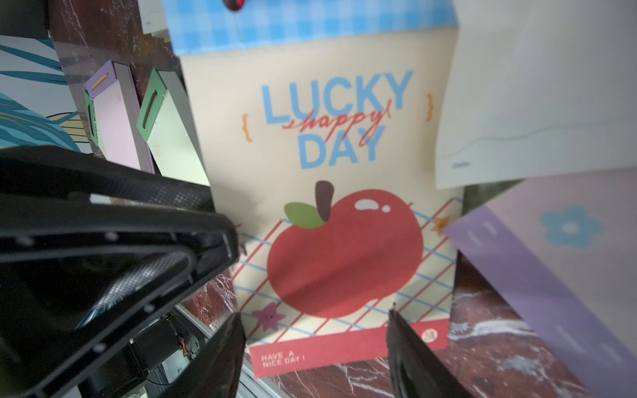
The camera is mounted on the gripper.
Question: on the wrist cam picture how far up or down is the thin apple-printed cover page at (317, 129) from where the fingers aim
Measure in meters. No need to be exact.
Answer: up by 0.07

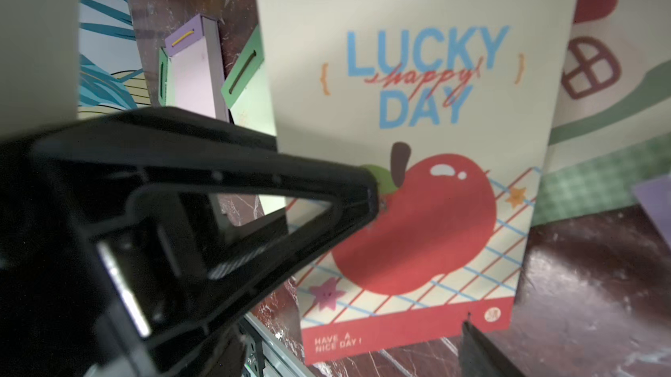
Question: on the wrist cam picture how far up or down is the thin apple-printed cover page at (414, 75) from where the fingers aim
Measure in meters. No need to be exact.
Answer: up by 0.08

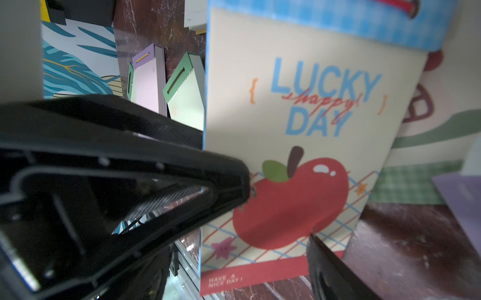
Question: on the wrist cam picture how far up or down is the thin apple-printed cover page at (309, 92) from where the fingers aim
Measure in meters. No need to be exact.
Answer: up by 0.08

